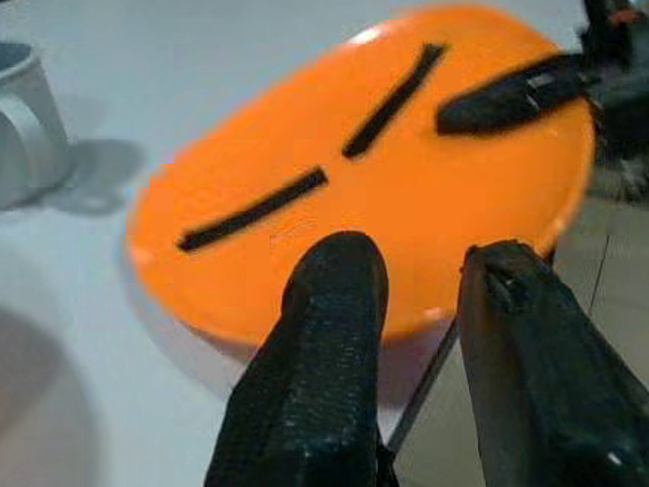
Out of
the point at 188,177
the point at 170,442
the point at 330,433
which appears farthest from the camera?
the point at 188,177

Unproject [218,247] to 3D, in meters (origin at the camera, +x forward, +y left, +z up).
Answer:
(0.279, 0.047, -0.002)

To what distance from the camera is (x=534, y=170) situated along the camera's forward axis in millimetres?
242

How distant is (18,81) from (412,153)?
8.45 inches

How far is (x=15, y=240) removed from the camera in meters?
0.341

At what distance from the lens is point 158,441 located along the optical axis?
23.1 cm

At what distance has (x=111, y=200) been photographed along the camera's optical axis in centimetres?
36.4

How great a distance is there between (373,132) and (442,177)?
55 millimetres

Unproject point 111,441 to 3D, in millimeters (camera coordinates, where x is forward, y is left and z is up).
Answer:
(233, 77, -72)

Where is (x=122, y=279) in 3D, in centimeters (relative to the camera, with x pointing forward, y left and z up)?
(30.2, 9.6, -1.7)

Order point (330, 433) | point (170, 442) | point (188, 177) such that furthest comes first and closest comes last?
point (188, 177) → point (170, 442) → point (330, 433)

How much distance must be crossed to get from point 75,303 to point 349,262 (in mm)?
241

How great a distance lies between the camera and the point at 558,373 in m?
0.063

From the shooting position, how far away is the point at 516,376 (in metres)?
0.067

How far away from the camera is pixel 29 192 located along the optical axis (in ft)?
1.179

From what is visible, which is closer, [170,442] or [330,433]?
[330,433]

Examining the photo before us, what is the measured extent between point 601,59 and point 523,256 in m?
0.209

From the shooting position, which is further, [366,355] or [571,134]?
[571,134]

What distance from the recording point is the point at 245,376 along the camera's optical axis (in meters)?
0.072

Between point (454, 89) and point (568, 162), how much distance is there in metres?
0.092

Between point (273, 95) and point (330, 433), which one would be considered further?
point (273, 95)

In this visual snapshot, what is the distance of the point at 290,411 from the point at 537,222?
17.6 centimetres

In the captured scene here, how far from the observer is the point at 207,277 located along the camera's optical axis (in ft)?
0.870
